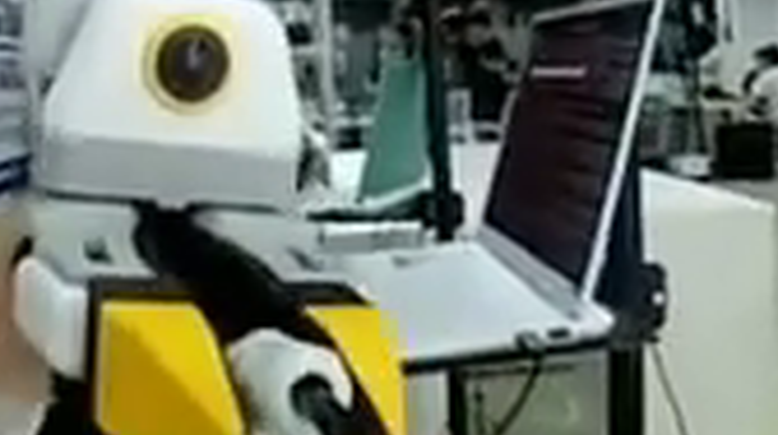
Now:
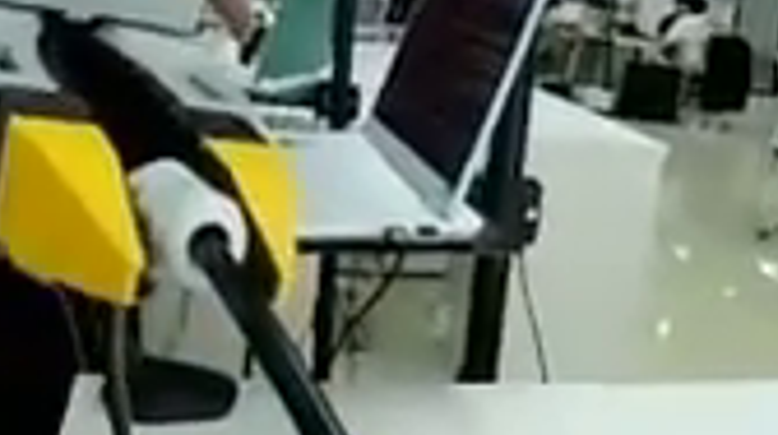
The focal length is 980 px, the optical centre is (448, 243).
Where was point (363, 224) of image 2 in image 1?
[492, 335]
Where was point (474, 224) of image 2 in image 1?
[606, 320]
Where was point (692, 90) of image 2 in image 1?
out of view
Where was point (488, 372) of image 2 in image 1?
out of view
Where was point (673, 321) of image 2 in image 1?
out of view
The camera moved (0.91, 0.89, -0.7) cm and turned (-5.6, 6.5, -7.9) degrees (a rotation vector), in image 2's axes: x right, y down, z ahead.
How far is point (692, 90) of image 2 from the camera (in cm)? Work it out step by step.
Same point in image 1: out of view, so can't triangulate
Estimated depth ≈ 581.9 cm
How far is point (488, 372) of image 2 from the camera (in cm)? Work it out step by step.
Same point in image 1: out of view, so can't triangulate
Estimated depth ≈ 92.8 cm
